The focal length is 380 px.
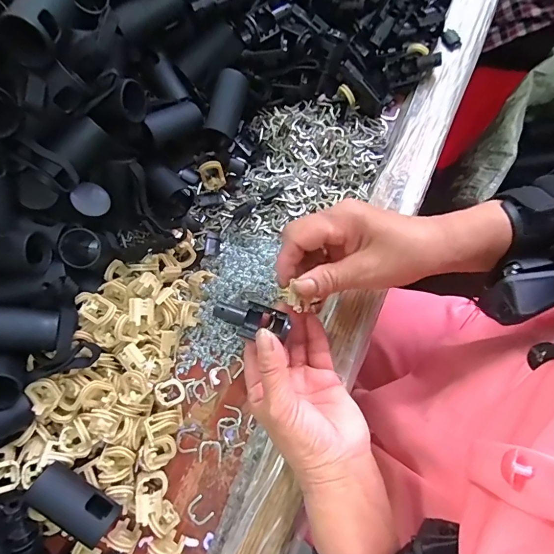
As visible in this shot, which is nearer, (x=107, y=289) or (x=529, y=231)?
(x=529, y=231)

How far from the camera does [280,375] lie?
237 millimetres

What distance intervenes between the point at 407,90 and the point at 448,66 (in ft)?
0.136

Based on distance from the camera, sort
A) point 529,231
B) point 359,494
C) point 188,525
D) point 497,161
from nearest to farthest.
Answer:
point 359,494 → point 529,231 → point 188,525 → point 497,161

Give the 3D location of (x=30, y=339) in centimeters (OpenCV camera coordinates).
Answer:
(-17.7, 4.5, 26.9)

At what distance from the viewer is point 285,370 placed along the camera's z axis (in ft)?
0.784

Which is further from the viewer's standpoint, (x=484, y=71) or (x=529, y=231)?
(x=484, y=71)

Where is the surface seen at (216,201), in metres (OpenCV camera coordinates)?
(-0.058, -0.072, 0.369)

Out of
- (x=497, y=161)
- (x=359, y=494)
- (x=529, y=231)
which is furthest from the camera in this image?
(x=497, y=161)

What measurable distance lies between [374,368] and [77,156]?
36.6 cm

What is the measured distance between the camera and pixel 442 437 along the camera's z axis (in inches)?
11.16

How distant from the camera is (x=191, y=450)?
309 millimetres

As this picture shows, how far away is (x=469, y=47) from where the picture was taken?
392mm

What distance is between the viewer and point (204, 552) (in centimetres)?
28.3

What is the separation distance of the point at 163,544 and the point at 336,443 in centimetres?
17.6

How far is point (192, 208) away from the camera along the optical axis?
370 millimetres

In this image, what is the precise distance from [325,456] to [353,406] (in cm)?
4.4

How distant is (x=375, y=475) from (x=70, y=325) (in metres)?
0.244

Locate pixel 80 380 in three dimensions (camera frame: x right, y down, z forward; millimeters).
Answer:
(-155, 82, 293)

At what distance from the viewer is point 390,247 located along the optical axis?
247 mm

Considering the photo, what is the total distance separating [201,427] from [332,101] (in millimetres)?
329

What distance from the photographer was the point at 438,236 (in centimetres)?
24.9
